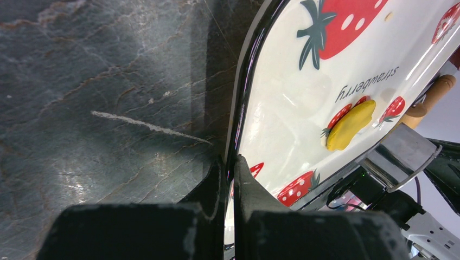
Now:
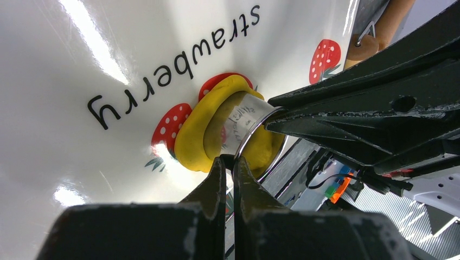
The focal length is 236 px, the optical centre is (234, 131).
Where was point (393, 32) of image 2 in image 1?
[431, 107]
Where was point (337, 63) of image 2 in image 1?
[398, 114]
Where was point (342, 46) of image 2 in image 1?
[406, 104]
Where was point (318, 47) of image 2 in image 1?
[395, 100]
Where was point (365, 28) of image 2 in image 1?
[421, 98]
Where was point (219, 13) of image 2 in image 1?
[388, 66]
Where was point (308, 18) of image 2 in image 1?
[404, 80]
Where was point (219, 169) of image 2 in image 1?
on the gripper
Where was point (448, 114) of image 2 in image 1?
out of view
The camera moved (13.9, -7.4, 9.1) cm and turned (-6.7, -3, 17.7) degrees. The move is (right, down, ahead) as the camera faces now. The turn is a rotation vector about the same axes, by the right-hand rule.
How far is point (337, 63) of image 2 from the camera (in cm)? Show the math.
Match in image 1: (398, 114)
Lens distortion: small
Without the rotation = (398, 114) rotated by (6.7, 3, -17.7) degrees = (404, 30)
Parallax in x = 404 - 337 = 67 px
Pixels from centre = 404 - 234 = 170 px
Depth = (focal length · move right - pixels from centre · move ahead) / parallax = (236 · 13.9 - 170 · 9.1) / 67 = (3280.4 - 1547) / 67 = 1733.4 / 67 = 25.9 cm
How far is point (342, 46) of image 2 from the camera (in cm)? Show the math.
Match in image 1: (406, 104)
Lens distortion: small
Without the rotation = (406, 104) rotated by (6.7, 3, -17.7) degrees = (410, 17)
Parallax in x = 410 - 342 = 68 px
Pixels from centre = 410 - 234 = 176 px
Depth = (focal length · move right - pixels from centre · move ahead) / parallax = (236 · 13.9 - 176 · 9.1) / 68 = (3280.4 - 1601.6) / 68 = 1678.8 / 68 = 24.7 cm
